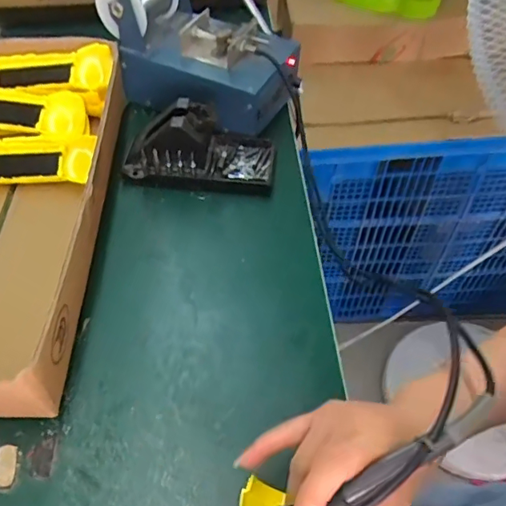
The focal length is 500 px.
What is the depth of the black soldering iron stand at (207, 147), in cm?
53.0
